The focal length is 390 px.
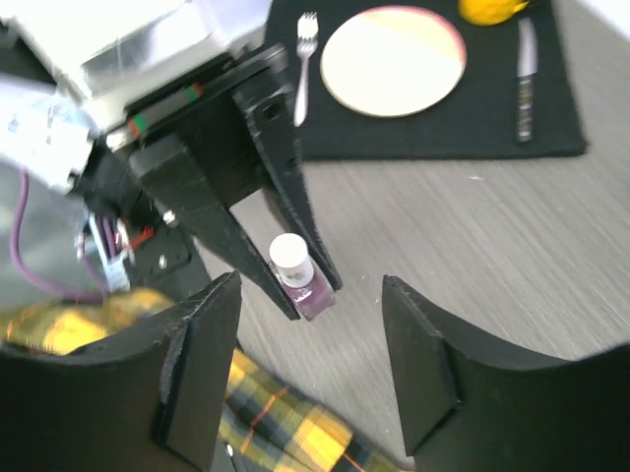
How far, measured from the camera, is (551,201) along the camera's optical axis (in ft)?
1.599

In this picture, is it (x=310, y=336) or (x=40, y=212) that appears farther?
(x=40, y=212)

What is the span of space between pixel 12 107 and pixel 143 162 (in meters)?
0.335

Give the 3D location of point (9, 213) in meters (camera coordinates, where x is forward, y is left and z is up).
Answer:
(0.579, 0.467, 0.033)

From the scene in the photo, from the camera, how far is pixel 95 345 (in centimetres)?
7.7

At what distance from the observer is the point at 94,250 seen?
0.540 m

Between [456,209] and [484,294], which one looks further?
[456,209]

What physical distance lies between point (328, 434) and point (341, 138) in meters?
0.374

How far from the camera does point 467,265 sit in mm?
472

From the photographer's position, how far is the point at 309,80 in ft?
1.937

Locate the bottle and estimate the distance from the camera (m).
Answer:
[291,258], 0.159 m

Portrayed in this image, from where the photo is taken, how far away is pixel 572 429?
0.042 m

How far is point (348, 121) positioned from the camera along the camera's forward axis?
55.4 centimetres

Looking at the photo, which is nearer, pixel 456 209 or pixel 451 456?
pixel 451 456

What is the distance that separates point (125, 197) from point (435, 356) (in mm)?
435

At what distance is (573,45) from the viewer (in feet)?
1.855

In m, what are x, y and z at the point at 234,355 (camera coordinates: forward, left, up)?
(0.430, 0.091, -0.134)

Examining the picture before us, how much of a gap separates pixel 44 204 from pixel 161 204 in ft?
1.822
